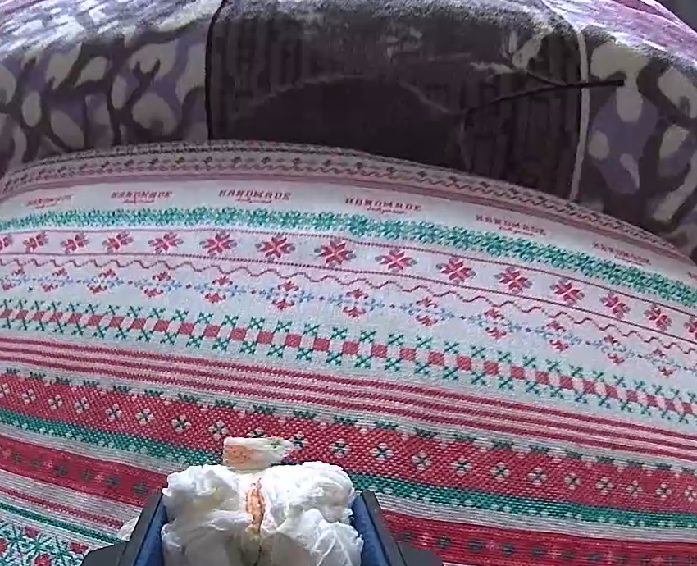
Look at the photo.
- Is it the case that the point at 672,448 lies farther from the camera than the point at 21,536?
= Yes.
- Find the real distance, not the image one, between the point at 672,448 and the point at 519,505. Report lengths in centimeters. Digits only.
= 7.9
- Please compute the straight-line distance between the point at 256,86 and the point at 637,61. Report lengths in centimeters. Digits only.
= 27.6
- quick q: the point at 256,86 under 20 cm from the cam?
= No.
